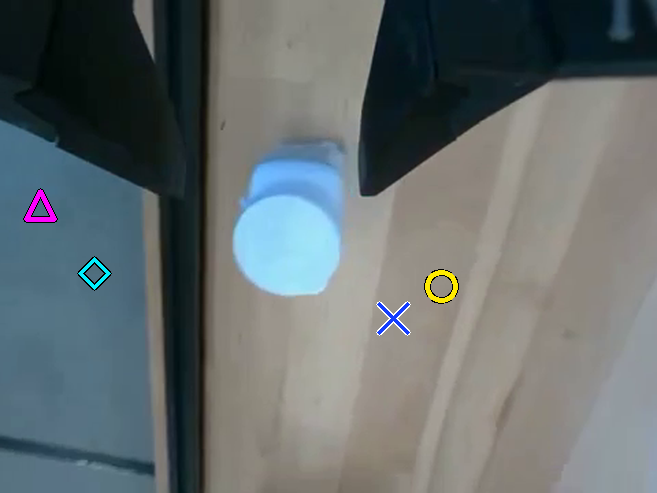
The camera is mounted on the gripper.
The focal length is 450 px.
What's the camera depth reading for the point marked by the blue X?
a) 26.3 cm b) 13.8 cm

a

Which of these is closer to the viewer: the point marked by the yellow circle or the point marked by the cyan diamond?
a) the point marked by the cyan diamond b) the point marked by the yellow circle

b

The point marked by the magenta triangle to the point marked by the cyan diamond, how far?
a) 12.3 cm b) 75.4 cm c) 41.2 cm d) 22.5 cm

d

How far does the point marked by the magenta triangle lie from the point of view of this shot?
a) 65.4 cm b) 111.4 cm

b

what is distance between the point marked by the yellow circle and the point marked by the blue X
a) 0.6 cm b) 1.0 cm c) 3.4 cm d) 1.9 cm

c

